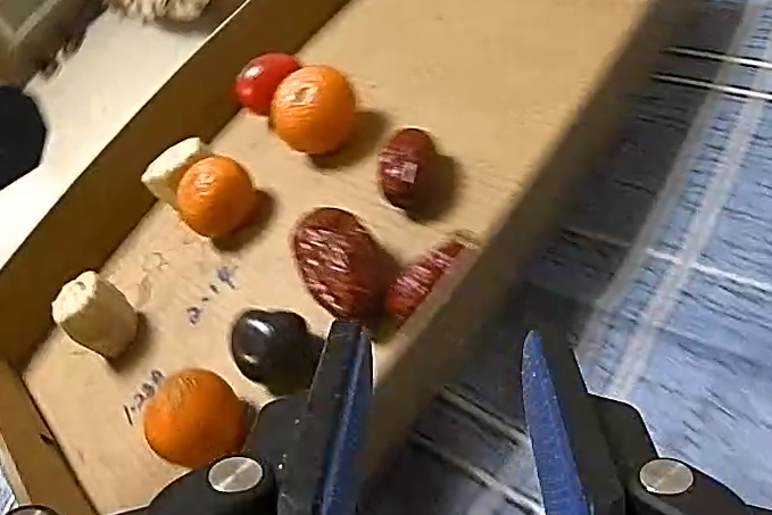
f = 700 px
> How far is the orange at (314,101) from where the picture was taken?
268 millimeters
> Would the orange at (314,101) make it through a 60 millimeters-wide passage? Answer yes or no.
Yes
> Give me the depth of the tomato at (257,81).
303 millimeters
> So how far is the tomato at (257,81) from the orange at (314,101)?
49 millimeters
